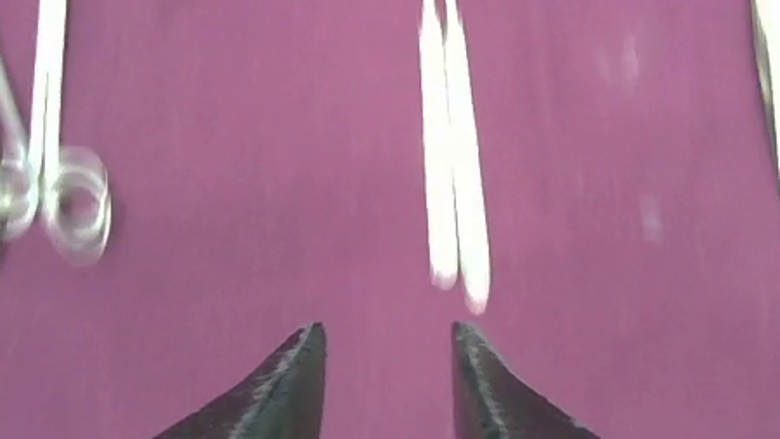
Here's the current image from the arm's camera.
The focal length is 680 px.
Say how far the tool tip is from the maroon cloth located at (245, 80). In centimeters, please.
15.7 centimeters
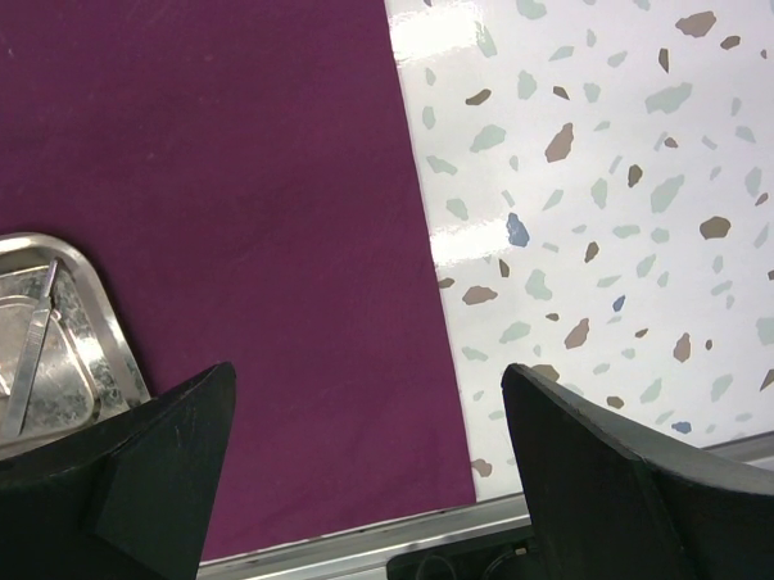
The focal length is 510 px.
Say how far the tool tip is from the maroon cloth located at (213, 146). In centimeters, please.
17.9 centimeters
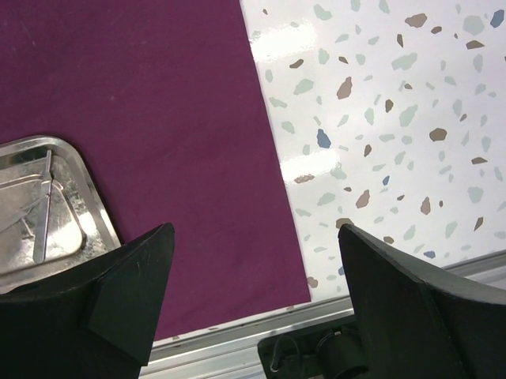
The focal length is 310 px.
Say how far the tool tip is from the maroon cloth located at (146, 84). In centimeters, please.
21.0 centimeters
